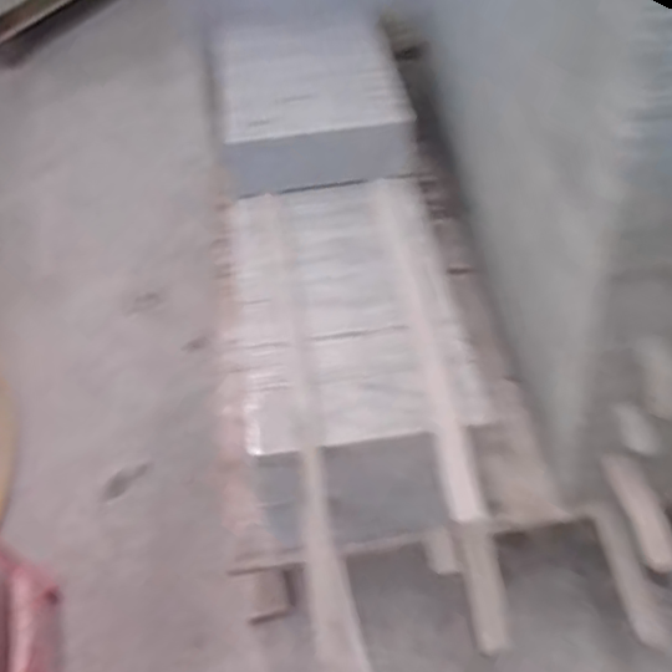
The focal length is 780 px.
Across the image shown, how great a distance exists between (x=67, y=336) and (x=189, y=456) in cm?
51.4

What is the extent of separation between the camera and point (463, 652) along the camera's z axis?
4.398ft

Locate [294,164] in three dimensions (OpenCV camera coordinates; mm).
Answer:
(-73, -299, 1356)

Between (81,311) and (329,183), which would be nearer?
(329,183)

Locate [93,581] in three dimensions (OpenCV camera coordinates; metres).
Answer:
(-0.440, 0.446, 1.427)

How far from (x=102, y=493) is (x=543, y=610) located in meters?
0.838

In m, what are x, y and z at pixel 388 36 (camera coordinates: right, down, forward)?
(0.103, -0.581, 1.498)

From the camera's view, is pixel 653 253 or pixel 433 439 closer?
pixel 653 253

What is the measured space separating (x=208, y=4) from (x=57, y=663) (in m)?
1.260

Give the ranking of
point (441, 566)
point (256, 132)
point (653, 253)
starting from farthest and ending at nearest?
1. point (256, 132)
2. point (441, 566)
3. point (653, 253)

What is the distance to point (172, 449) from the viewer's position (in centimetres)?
151.7

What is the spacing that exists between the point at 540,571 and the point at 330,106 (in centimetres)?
88.2

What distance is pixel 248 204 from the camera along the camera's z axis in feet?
4.353

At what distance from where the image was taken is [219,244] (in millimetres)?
1546

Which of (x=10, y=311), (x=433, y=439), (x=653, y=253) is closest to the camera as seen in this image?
(x=653, y=253)

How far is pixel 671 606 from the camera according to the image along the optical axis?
127.8cm

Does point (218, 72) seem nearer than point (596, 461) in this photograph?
No

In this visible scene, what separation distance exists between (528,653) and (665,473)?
37.4cm

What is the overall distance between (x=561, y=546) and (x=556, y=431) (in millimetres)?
338

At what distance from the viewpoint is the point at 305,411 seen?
1024mm

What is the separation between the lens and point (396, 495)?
3.584 feet

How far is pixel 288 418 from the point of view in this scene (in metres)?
1.028

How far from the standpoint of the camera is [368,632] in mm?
1329
